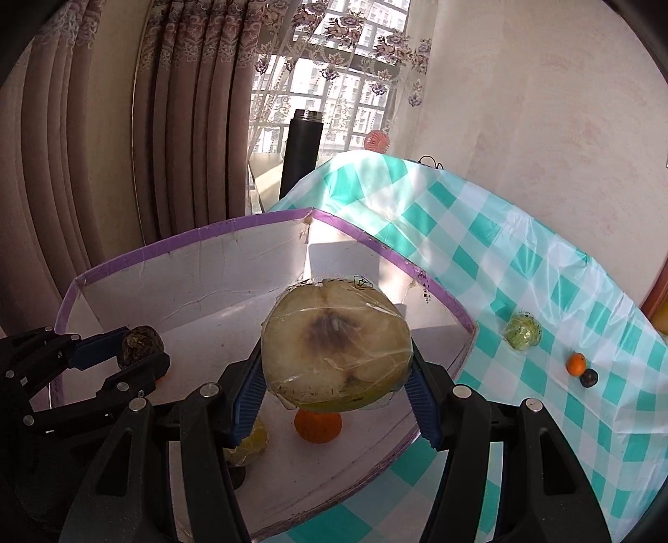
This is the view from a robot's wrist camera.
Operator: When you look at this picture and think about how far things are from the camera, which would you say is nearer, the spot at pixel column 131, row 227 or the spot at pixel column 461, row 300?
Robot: The spot at pixel column 461, row 300.
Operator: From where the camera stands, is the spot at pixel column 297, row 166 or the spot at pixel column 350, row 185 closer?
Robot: The spot at pixel column 350, row 185.
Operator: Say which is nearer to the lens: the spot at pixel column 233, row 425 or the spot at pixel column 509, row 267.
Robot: The spot at pixel column 233, row 425.
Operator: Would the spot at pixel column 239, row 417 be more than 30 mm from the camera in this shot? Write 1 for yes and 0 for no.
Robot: 1
